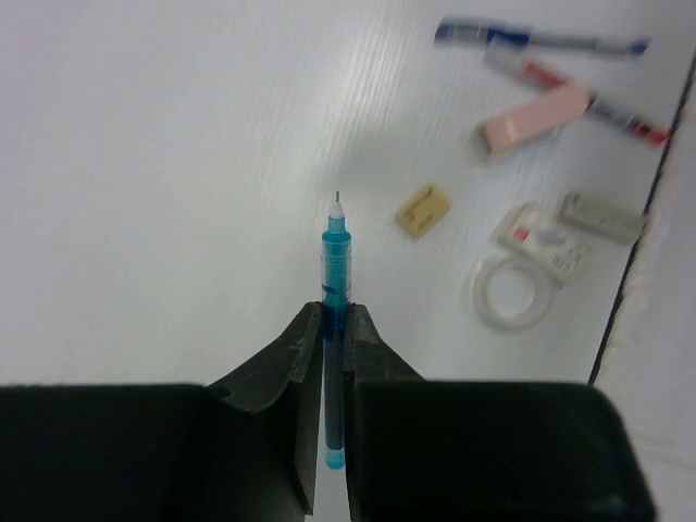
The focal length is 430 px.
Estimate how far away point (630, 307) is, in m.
0.297
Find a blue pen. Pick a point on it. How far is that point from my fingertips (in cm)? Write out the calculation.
Where the fingertips would meet: pixel (334, 313), depth ≈ 14.9 cm
Blue pen: pixel (455, 29), depth ≈ 29.8 cm
Forward = object depth - fingertip depth = 29.8 - 14.9 = 14.9 cm
Right of the fingertips ≈ 7.9 cm
Down from the fingertips ≈ -18.3 cm
Straight-line distance = √(forward² + right² + down²) = √(14.9² + 7.9² + (-18.3)²) = 24.9 cm
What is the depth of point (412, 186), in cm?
30.0
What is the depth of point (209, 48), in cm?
29.8
